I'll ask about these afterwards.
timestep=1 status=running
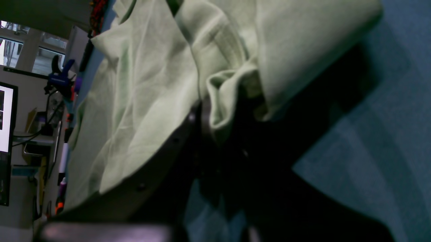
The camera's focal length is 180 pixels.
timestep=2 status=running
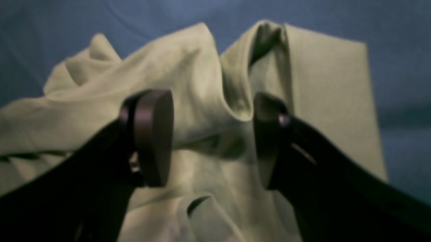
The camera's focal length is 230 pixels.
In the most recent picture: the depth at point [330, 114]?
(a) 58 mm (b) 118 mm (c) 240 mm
b
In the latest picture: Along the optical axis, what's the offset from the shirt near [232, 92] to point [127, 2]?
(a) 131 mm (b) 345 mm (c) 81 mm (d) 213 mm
c
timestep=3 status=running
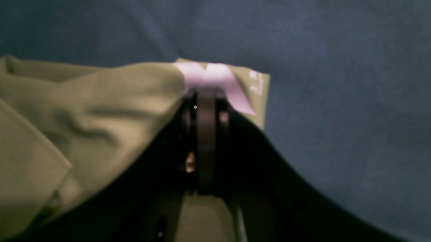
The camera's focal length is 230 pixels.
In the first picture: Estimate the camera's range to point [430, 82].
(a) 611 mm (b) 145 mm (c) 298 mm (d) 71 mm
d
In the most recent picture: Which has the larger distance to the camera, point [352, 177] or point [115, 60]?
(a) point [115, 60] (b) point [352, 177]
a
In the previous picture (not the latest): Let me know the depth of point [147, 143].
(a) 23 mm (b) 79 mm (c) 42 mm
b
